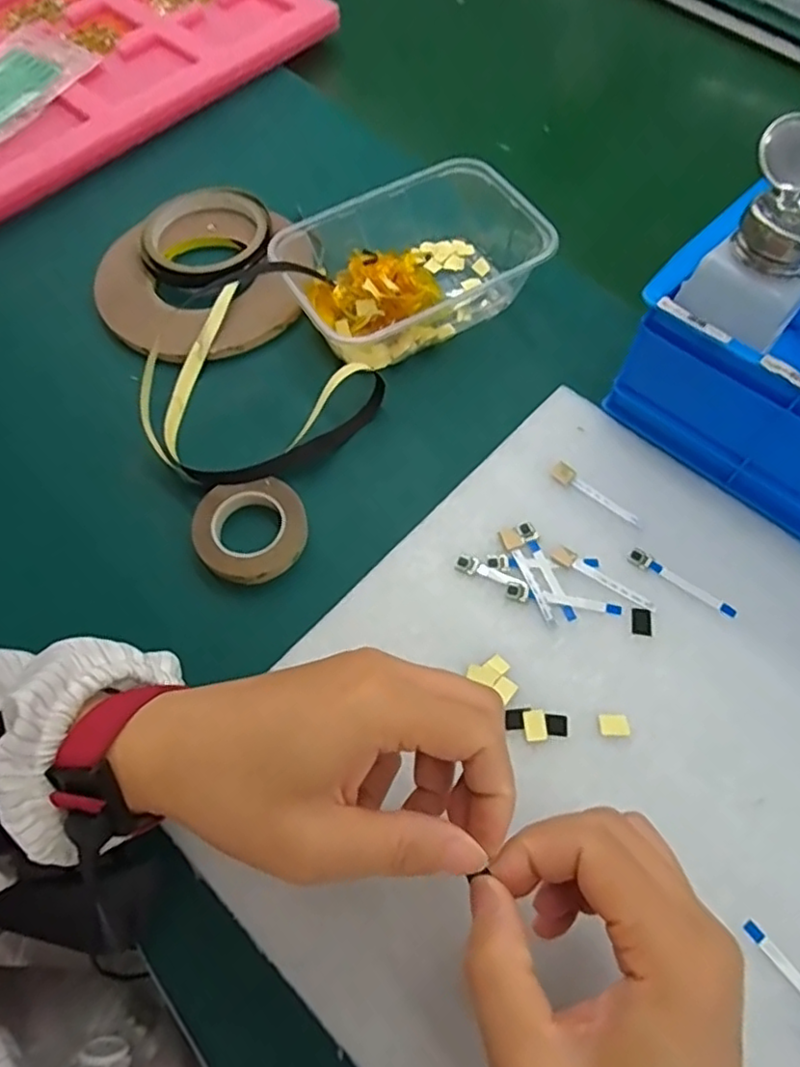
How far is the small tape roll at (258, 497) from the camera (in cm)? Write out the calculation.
Edges: (191, 531), (308, 531)
True size ≈ 6.7 cm
Size in the image = 308 - 191 = 117 px
Focal length ≈ 650 px
Distance from the camera = focal length · true size / size in the image = 650 · 6.7 / 117 = 37.2 cm
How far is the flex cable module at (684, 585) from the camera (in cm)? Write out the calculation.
Edges: (629, 553), (734, 618)
True size ≈ 6.6 cm
Size in the image = √((734 - 629)² + (618 - 553)²) = 123 px
Distance from the camera = focal length · true size / size in the image = 650 · 6.6 / 123 = 34.9 cm
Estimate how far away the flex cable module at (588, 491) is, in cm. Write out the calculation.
Edges: (554, 465), (636, 527)
True size ≈ 5.9 cm
Size in the image = √((636 - 554)² + (527 - 465)²) = 103 px
Distance from the camera = focal length · true size / size in the image = 650 · 5.9 / 103 = 37.2 cm
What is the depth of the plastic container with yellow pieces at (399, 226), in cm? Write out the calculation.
Edges: (303, 313), (534, 207)
True size ≈ 17.2 cm
Size in the image = √((534 - 303)² + (313 - 207)²) = 254 px
Distance from the camera = focal length · true size / size in the image = 650 · 17.2 / 254 = 44.0 cm
